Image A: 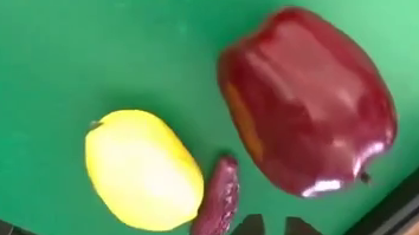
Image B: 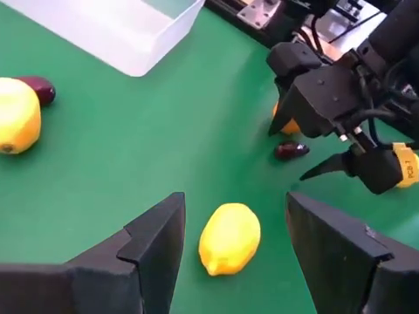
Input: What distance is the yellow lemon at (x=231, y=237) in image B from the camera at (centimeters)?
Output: 23.4 cm
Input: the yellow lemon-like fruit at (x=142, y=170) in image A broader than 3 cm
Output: yep
